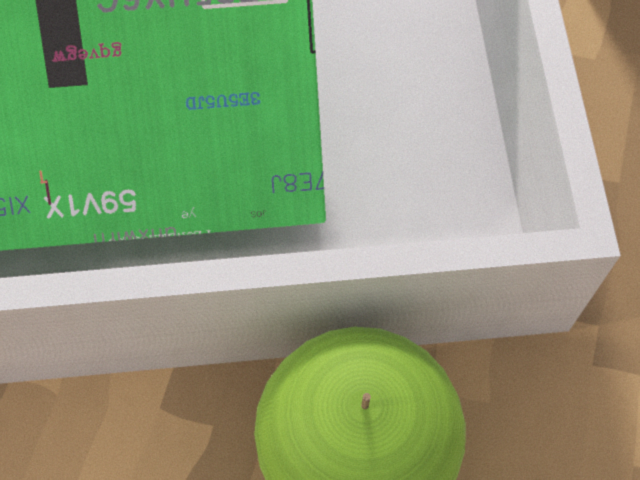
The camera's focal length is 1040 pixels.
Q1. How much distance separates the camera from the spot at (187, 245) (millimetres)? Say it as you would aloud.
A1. Four hundred twenty-nine millimetres

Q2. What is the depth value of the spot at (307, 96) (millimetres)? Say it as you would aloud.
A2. Three hundred sixty-nine millimetres

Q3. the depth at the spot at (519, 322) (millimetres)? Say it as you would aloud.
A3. Four hundred three millimetres

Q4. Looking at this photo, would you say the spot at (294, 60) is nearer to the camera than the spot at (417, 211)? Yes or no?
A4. Yes

